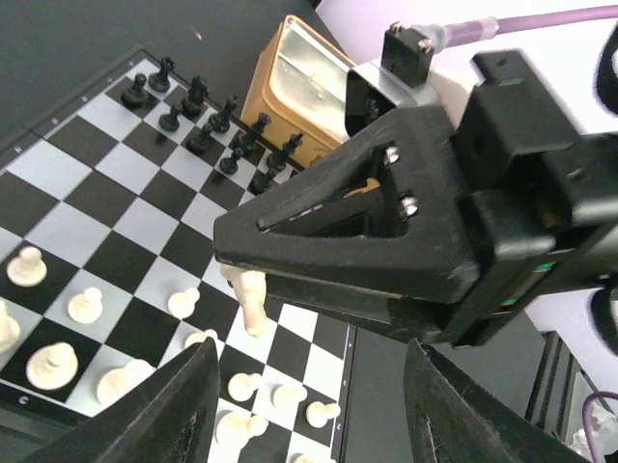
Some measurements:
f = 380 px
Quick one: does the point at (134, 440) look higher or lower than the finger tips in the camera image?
Lower
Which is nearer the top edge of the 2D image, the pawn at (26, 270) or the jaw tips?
The pawn at (26, 270)
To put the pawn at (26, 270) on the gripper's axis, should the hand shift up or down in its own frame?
Down
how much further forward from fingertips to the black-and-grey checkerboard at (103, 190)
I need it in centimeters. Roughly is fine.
Approximately 15 cm
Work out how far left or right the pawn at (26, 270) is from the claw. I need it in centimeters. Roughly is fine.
Left by 14 cm
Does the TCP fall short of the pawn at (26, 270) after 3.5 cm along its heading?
Yep
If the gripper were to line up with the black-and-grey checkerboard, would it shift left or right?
Left
